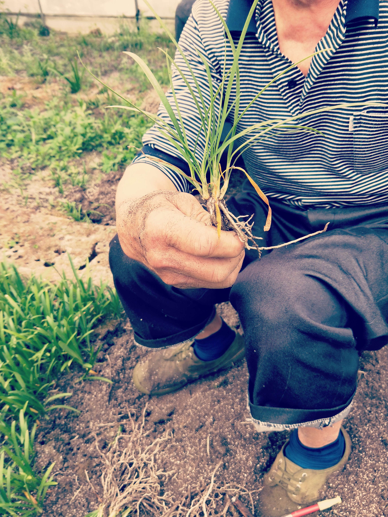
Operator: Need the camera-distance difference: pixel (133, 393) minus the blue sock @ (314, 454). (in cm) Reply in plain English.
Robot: The additional distance from the camera to pixel (133, 393), beyond the blue sock @ (314, 454), is 16.3 centimetres.
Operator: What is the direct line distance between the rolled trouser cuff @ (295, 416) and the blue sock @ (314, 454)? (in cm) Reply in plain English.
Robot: Measured in 3D, the distance from the rolled trouser cuff @ (295, 416) to the blue sock @ (314, 454) is 16.4 centimetres.
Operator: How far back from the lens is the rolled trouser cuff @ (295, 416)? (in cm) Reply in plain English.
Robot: From where the picture was taken, the rolled trouser cuff @ (295, 416) is about 63.6 centimetres away.
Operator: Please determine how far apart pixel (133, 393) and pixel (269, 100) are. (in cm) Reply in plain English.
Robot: The distance of pixel (133, 393) from pixel (269, 100) is about 63.0 centimetres.
